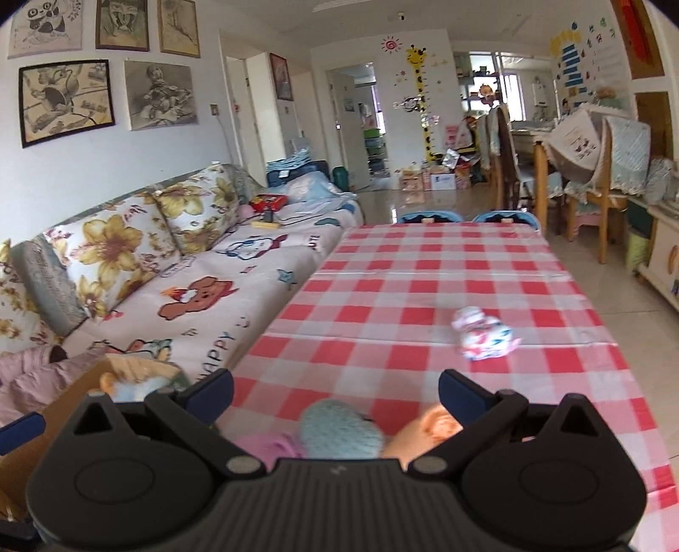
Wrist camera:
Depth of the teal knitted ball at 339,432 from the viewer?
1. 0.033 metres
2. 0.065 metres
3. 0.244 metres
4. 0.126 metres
3
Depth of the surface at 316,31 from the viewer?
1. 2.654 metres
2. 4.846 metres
1
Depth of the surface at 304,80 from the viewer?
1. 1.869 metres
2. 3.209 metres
2
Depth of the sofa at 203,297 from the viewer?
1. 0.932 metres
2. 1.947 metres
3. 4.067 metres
1
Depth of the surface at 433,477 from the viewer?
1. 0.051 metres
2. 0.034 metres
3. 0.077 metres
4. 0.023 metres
1
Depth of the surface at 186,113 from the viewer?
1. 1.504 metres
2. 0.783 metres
1
